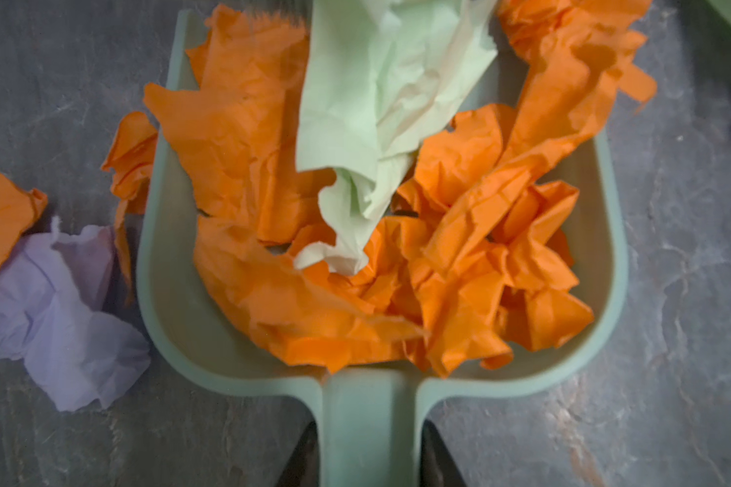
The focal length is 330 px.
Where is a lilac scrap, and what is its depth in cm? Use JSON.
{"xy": [80, 350], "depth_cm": 12.4}
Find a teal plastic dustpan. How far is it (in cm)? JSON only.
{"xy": [370, 405], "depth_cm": 8.6}
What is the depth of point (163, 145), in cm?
10.7
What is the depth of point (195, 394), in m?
0.13
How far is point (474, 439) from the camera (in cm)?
11.6
